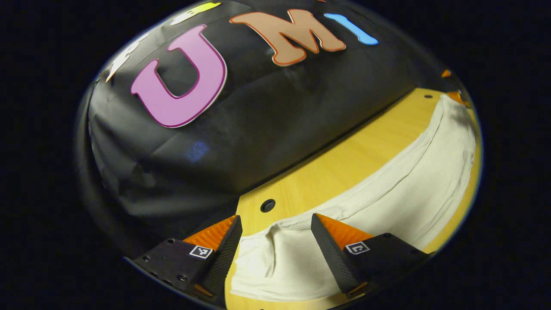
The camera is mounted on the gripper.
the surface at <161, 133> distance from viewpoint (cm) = 29.1
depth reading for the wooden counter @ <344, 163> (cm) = 34.5
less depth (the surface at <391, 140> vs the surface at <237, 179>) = surface at <391, 140>
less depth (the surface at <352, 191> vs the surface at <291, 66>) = surface at <352, 191>
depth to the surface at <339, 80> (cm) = 33.4
